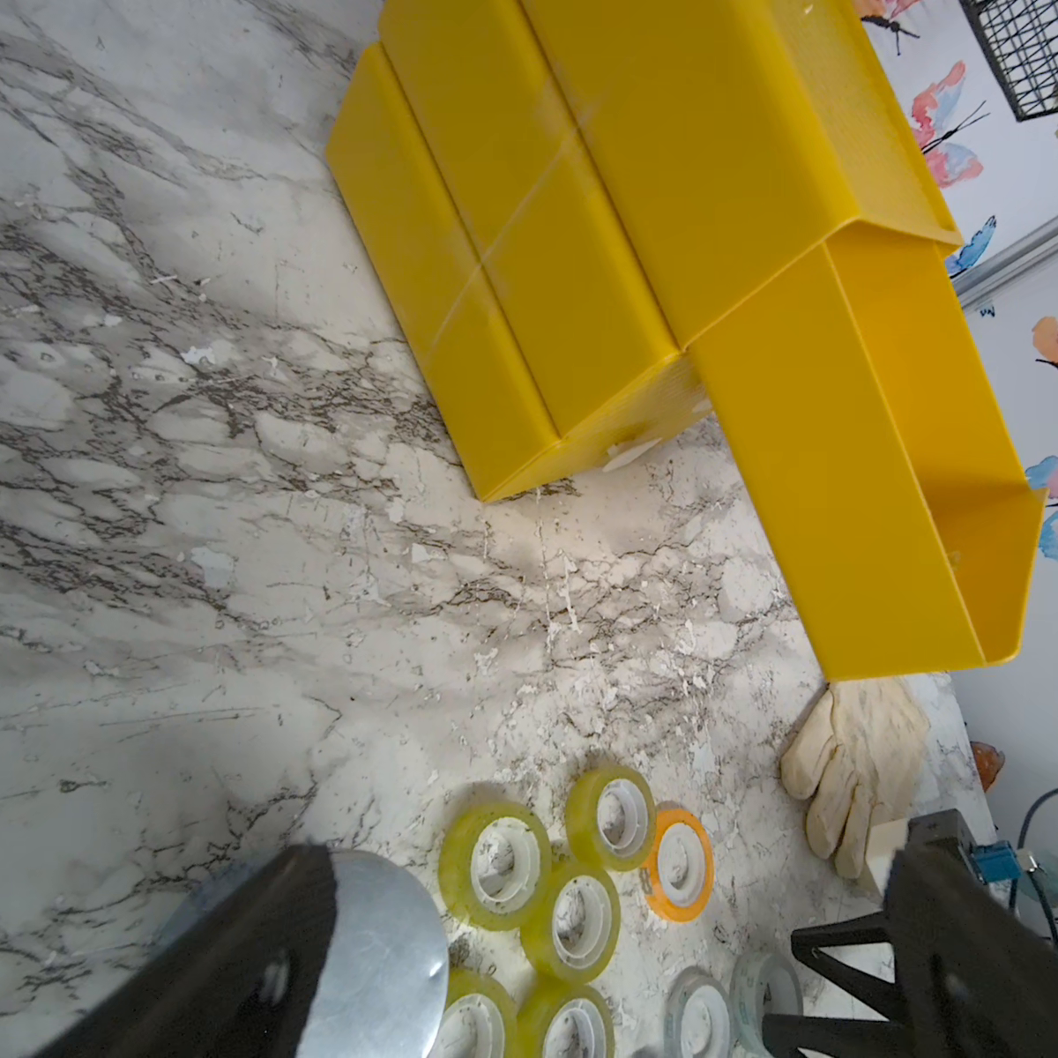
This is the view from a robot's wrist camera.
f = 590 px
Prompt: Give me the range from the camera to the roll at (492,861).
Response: 26 cm

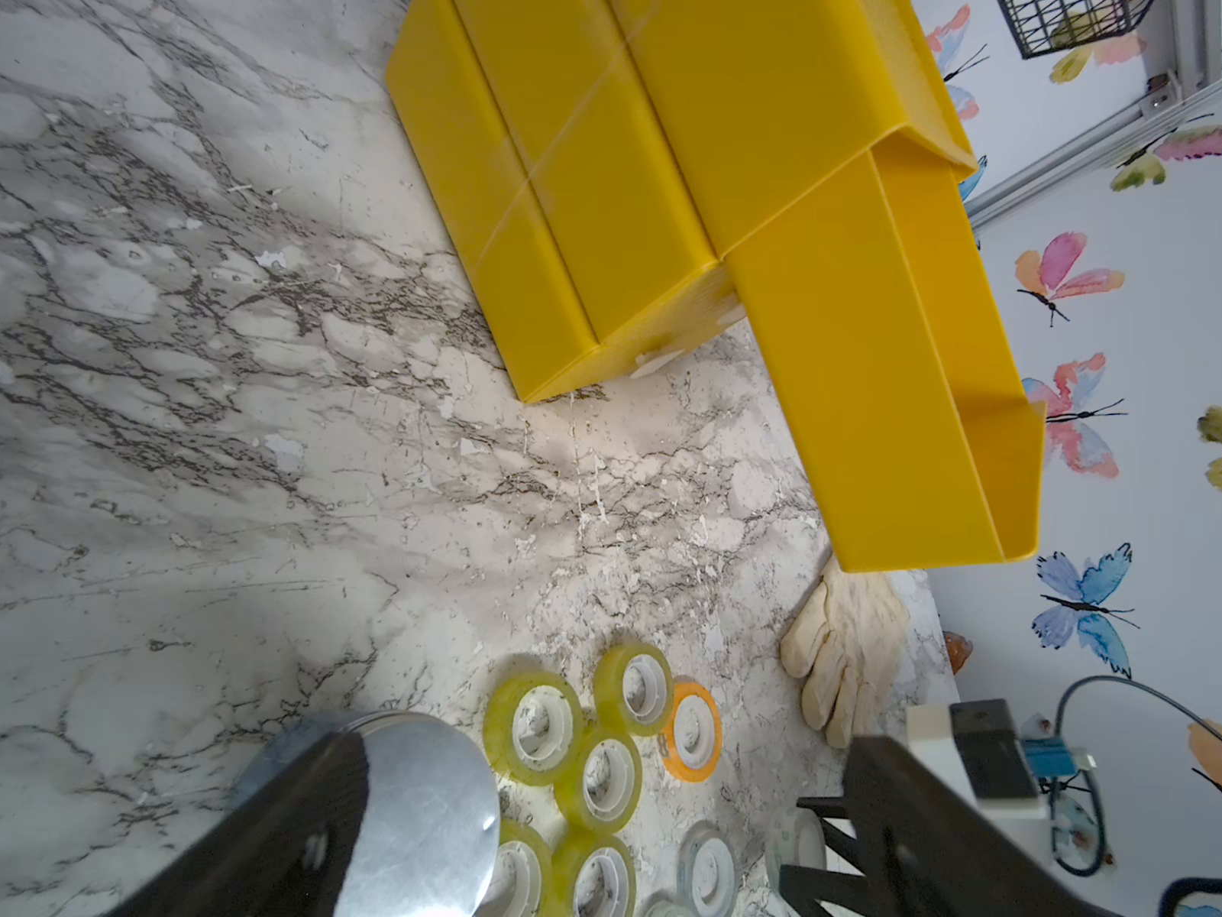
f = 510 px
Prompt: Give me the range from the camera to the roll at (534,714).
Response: 26 cm

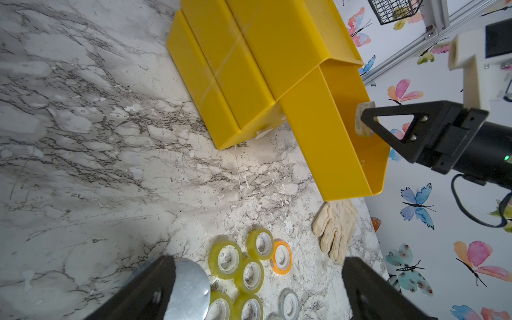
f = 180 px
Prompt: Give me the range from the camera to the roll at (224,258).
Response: 27 cm

